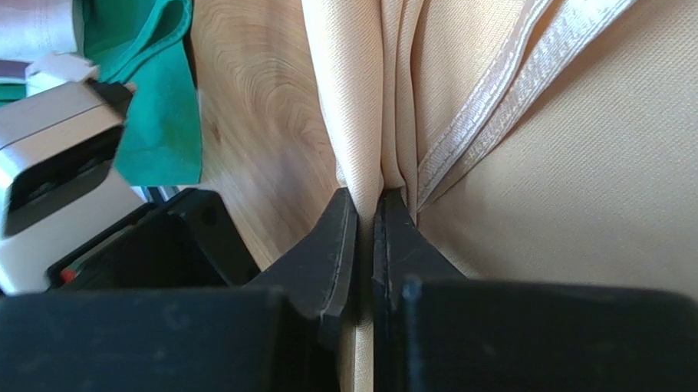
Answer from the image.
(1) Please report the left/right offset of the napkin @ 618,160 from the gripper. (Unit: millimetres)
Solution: right 50 mm
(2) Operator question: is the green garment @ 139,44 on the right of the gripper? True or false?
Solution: false
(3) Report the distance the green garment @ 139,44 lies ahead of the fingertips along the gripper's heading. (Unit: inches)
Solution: 7 in
